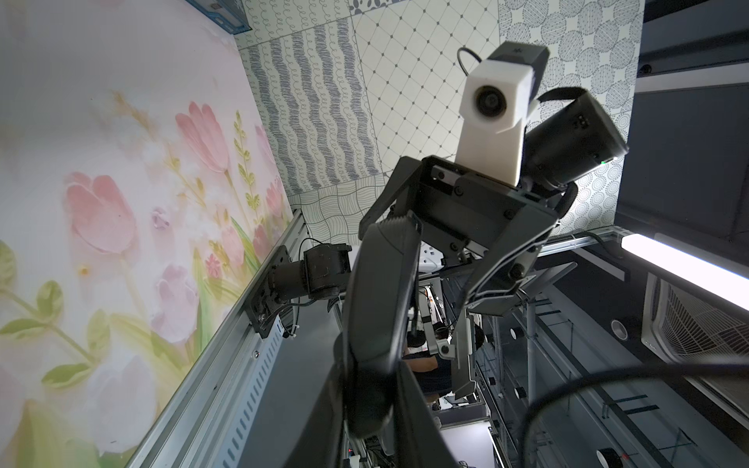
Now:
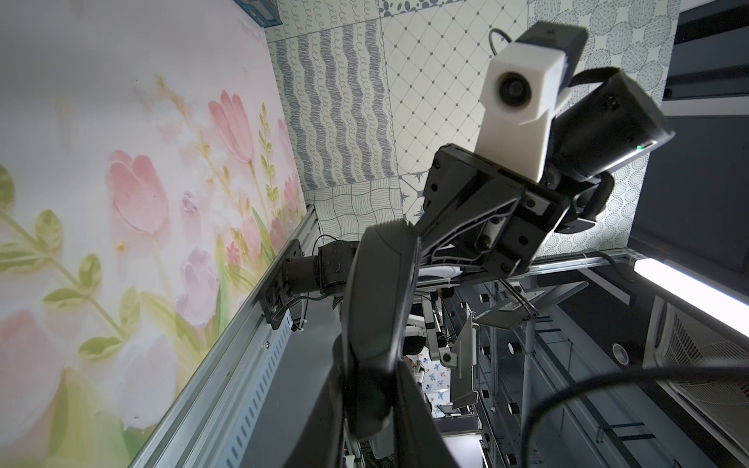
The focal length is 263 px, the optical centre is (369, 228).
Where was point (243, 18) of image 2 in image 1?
[209, 27]
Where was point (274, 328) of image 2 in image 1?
[263, 336]
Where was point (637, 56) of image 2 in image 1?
[608, 35]
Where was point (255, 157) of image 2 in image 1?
[231, 167]
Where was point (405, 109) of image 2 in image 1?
[384, 106]
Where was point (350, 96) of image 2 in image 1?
[327, 96]
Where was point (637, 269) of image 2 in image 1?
[624, 246]
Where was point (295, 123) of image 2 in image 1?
[274, 128]
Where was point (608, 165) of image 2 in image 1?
moved
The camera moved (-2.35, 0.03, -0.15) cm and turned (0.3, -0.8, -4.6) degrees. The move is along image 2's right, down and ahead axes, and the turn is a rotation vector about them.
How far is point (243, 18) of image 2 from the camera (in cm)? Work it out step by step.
In image 1: (209, 27)
Lens distortion: small, but non-square pixels can throw off triangulation
Depth: about 48.1 cm
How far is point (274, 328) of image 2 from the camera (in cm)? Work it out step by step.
In image 1: (263, 336)
Lens distortion: small
Corrected for the turn = (263, 336) rotated by (-0.3, 0.8, 4.6) degrees = (259, 328)
Disparity in x = 259 - 274 = -15 px
Pixels from centre = 259 - 369 = -110 px
Depth = (focal length * move right - pixels from centre * move ahead) / disparity = (263 * (-2.35) - (-110) * (-0.15)) / (-15) = (-618.05 - 16.5) / (-15) = -634.55 / (-15) = 42.3 cm
